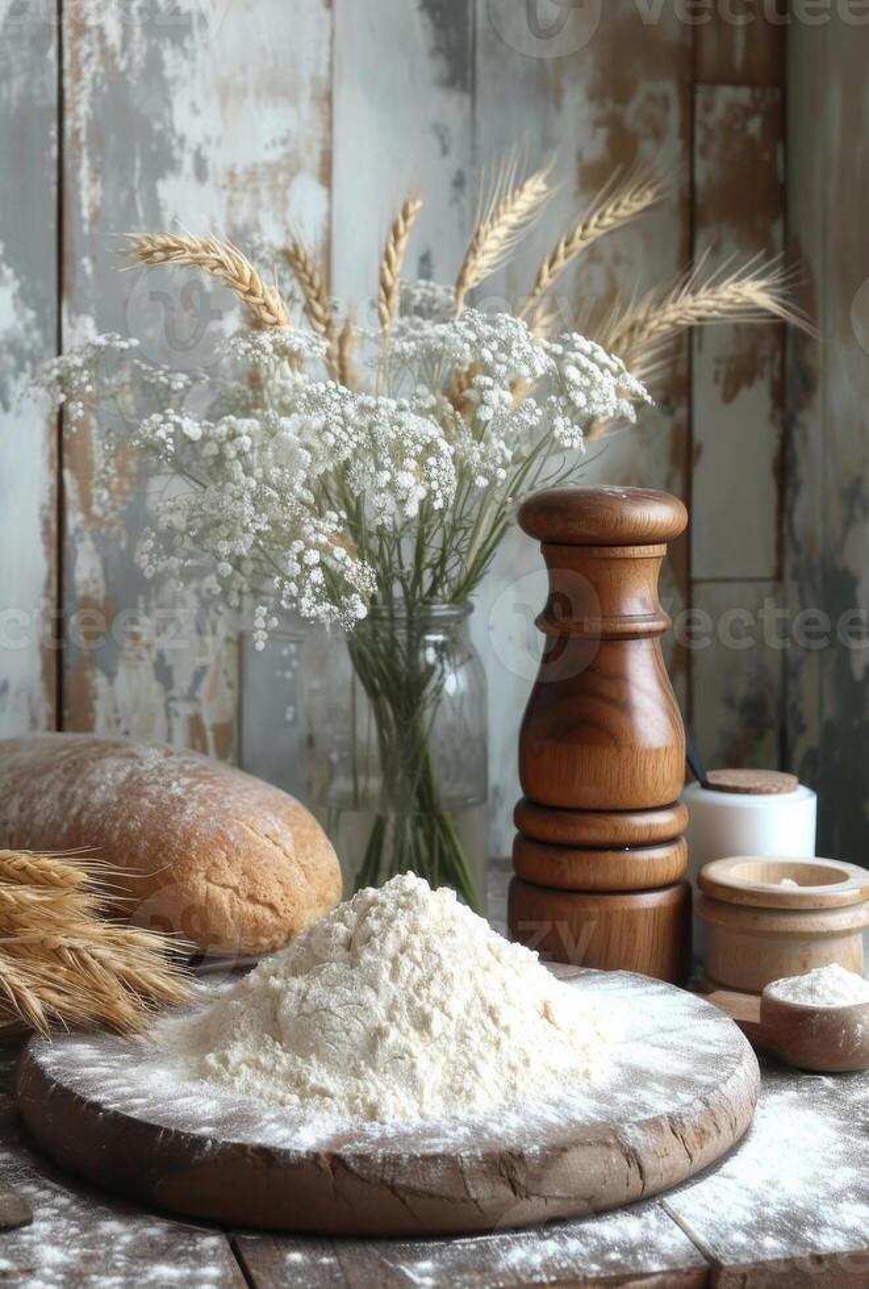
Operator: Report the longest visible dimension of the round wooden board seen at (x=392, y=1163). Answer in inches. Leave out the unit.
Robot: 9.6
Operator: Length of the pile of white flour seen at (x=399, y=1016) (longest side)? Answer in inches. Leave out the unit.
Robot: 6.0
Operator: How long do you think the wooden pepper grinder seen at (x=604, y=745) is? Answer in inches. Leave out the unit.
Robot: 8.1
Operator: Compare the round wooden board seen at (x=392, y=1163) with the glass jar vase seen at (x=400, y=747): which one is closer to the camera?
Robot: round wooden board
